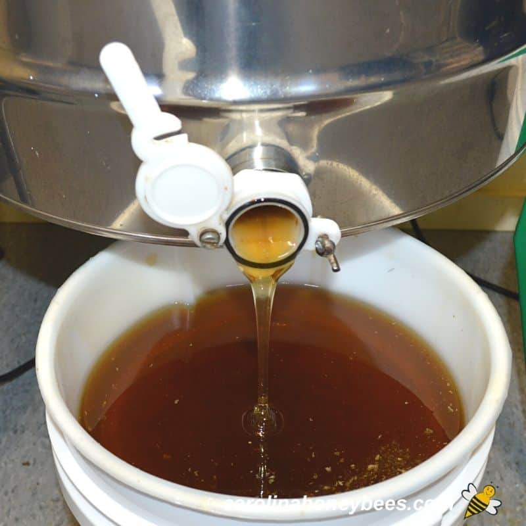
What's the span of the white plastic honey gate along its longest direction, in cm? Approximately 17.7 centimeters
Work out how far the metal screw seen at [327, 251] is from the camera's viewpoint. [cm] Approximately 64.9 centimeters
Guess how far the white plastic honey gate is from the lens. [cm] Approximately 59.0 centimeters
